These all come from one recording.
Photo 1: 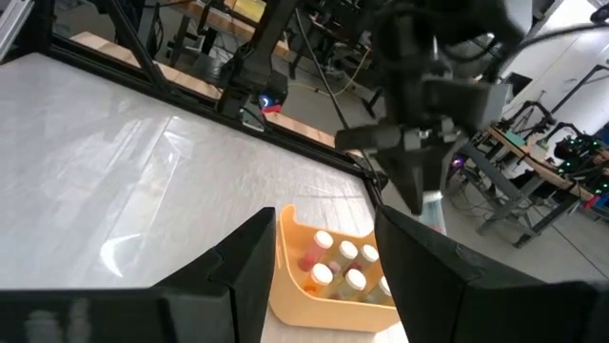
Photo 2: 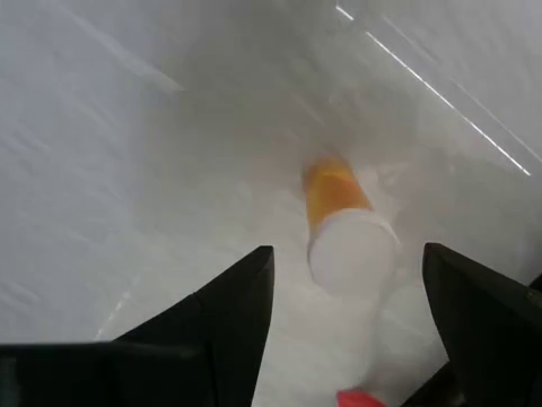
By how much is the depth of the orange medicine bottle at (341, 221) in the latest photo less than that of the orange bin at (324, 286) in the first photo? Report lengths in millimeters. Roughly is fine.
274 mm
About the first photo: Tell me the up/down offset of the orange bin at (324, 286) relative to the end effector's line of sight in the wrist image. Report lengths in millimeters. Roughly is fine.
198 mm down
